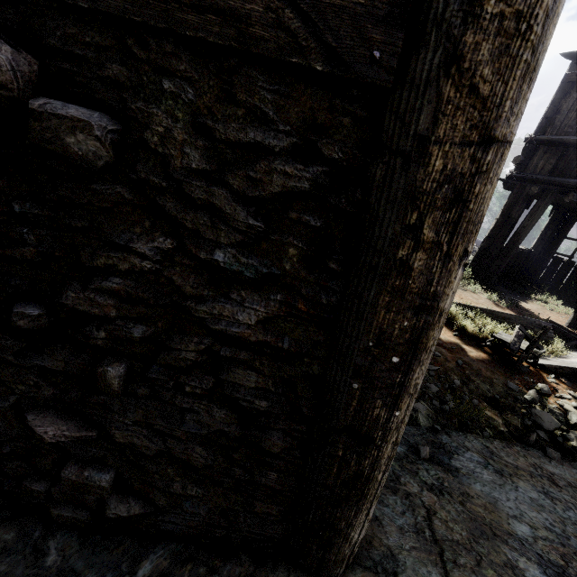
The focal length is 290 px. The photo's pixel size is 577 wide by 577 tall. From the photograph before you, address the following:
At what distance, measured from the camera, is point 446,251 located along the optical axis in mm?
1062

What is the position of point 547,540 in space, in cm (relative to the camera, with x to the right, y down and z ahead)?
(200, 194, 222)

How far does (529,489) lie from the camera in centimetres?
268

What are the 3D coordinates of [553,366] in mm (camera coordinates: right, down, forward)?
(4027, 1187, 4391)

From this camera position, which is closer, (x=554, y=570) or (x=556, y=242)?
(x=554, y=570)

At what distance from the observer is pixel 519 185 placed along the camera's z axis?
24.7 ft

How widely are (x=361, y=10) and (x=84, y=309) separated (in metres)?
1.58

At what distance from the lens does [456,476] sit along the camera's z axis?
261 centimetres

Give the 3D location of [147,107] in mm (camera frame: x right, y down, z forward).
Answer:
(-518, -664, 1060)

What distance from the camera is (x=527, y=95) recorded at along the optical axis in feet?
3.14

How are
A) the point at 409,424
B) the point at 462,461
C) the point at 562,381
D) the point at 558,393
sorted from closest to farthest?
the point at 462,461
the point at 409,424
the point at 558,393
the point at 562,381

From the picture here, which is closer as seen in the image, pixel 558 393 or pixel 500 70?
pixel 500 70

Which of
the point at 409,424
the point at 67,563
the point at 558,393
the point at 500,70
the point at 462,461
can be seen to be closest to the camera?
the point at 500,70

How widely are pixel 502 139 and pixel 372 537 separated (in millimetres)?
2448

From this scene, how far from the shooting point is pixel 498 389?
3.83 m

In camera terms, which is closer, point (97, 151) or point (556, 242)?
point (97, 151)

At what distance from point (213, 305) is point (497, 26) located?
134 centimetres

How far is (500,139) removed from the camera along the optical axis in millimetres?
949

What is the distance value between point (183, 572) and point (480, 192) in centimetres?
243

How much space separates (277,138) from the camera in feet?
3.57

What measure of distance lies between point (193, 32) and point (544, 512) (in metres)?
4.02

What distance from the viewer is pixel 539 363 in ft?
14.7

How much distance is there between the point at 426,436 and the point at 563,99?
8.78m
